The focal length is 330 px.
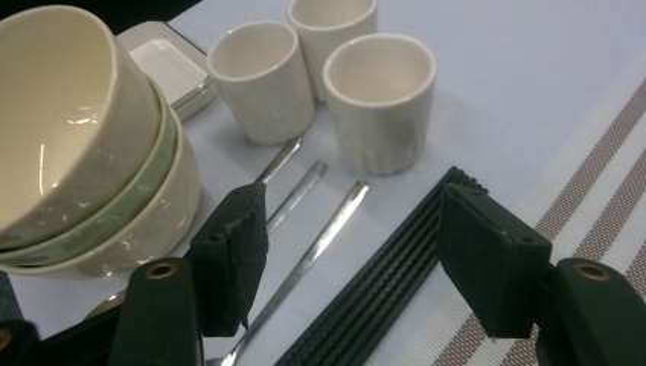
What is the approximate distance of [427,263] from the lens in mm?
191

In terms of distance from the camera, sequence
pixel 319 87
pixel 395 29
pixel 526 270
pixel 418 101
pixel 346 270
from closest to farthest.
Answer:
1. pixel 526 270
2. pixel 418 101
3. pixel 346 270
4. pixel 319 87
5. pixel 395 29

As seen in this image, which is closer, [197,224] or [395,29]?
[197,224]

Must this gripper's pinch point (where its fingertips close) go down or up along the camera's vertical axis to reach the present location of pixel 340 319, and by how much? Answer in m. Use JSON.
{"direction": "down", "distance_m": 0.068}

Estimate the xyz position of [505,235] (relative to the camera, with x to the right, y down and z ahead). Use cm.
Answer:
(3.9, 1.1, 7.1)

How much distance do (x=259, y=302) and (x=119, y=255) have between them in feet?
0.262

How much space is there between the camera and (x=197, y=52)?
30.5 cm

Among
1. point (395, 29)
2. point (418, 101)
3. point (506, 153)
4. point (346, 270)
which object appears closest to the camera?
point (418, 101)

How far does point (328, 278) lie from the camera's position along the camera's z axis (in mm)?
197

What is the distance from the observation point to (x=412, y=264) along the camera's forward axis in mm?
191

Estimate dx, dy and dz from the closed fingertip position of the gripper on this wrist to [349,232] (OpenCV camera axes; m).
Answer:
(0.008, 0.025, 0.098)

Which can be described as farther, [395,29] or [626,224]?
[395,29]

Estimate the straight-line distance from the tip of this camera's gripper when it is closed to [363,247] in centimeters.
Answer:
9.8

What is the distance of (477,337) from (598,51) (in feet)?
0.811

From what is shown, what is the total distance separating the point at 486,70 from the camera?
10.52 inches

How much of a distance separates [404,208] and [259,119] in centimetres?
11.5

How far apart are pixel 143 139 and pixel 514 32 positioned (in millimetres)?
304

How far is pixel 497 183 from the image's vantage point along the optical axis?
212mm

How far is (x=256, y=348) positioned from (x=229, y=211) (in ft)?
0.427

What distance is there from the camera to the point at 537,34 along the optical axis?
281 millimetres

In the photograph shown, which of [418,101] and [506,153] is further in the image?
[506,153]

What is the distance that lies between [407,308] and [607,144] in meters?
0.172

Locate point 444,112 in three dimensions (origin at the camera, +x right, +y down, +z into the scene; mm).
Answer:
(92, -54, 251)

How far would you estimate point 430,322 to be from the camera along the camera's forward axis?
17.5 centimetres

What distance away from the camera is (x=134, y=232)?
16.6 cm

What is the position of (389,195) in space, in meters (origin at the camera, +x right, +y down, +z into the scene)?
(0.044, 0.008, 0.220)

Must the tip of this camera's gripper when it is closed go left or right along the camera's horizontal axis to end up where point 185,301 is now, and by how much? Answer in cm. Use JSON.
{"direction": "left", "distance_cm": 3.3}
